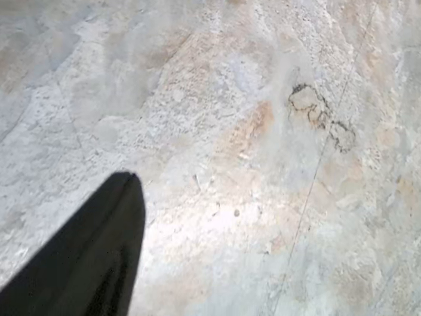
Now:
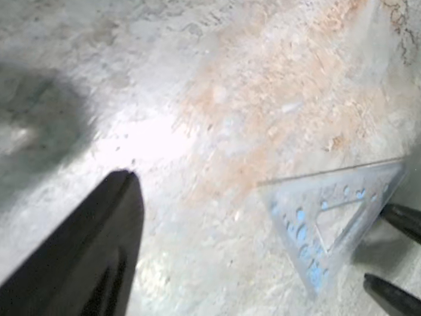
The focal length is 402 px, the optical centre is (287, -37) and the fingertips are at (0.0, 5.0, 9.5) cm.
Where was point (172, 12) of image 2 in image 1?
[69, 189]
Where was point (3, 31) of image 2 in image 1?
out of view
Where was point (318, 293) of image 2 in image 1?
out of view
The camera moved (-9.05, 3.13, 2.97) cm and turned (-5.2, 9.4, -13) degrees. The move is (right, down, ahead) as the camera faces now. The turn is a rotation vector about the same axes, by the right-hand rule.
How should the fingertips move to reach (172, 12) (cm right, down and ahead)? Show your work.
Match in image 1: (69, 189)
Lens distortion: small
Without the rotation = (69, 189) rotated by (5.2, -9.4, 13) degrees = (-60, 102)
Shift in x = -60 − 172 = -232 px
Pixels from centre = -60 − 287 = -347 px
Depth = (focal length × move right − pixels from centre × move ahead) / shift = (402 × (-9.05) − (-347) × 2.97) / (-232) = (-3638.1 − (-1030.59)) / (-232) = -2607.51 / (-232) = 11.2 cm
Right of the camera = (x − centre x) × depth / focal length = (172 − 287) × 11.2 / 402 = -3.2 cm
Down from the camera = (y − centre y) × depth / focal length = (12 − (-37)) × 11.2 / 402 = 1.4 cm
From the fingertips = (right, down, depth) − fingertips = (-3.2, 1.4, 11.2) − (0.0, 5.0, 9.5) = (-3.2, -3.6, 1.7) cm
Between the fingers? no
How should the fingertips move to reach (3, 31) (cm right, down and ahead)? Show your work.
Match in image 1: out of view, so can't triangulate
Estimated depth ≈ 8.7 cm
Right of the camera = (x − centre x) × depth / focal length = (3 − 287) × 8.7 / 402 = -6.1 cm
Down from the camera = (y − centre y) × depth / focal length = (31 − (-37)) × 8.7 / 402 = 1.5 cm
From the fingertips = (right, down, depth) − fingertips = (-6.1, 1.5, 8.7) − (0.0, 5.0, 9.5) = (-6.1, -3.5, -0.8) cm
Between the fingers? no
